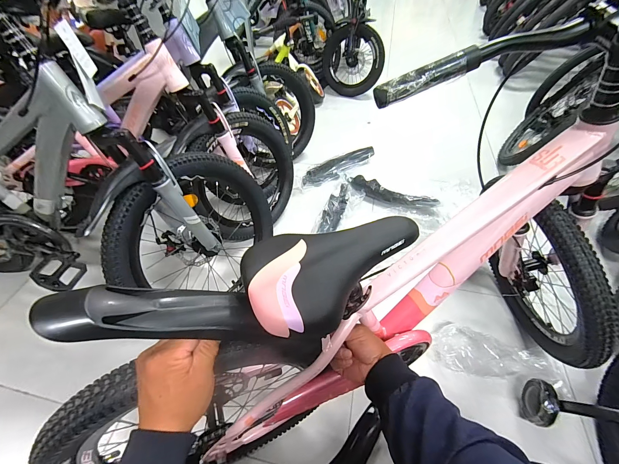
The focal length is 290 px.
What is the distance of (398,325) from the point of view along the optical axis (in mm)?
595

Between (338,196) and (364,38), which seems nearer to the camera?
(338,196)

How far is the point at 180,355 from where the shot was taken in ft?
0.994

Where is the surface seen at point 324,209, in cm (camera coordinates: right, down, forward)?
(6.1, -9.1, 115.7)

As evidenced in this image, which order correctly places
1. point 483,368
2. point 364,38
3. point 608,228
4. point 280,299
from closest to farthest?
point 280,299
point 483,368
point 608,228
point 364,38

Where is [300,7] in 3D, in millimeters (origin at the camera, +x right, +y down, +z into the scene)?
(-45, -1183, 1506)

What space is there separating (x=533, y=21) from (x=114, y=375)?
274.4 cm

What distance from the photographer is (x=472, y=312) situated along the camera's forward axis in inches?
37.06

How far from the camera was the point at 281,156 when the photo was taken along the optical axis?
1.069 m

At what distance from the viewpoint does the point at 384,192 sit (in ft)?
3.989

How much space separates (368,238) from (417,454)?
0.857 feet

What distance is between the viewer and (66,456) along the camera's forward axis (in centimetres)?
39.4

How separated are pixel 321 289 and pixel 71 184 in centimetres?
103.0

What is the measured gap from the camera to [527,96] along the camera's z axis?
1.547 m

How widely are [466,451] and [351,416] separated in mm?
508

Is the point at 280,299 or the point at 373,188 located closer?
the point at 280,299

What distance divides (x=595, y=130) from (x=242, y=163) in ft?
2.646

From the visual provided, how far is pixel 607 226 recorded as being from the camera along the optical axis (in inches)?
42.23

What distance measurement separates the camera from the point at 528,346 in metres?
0.855

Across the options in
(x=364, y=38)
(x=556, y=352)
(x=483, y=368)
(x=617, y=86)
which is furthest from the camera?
(x=364, y=38)

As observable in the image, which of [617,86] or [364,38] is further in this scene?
[364,38]

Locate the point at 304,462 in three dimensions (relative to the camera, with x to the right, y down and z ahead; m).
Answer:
(-0.012, 0.567, 0.704)

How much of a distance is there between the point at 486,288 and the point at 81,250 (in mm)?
1515
